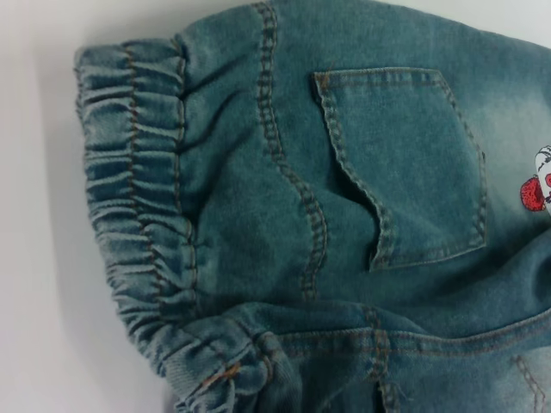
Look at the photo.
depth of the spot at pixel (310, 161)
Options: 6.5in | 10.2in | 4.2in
10.2in
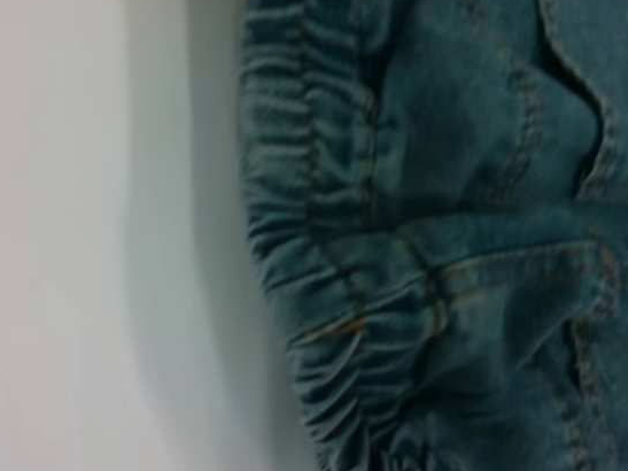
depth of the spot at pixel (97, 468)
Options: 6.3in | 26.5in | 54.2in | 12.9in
6.3in
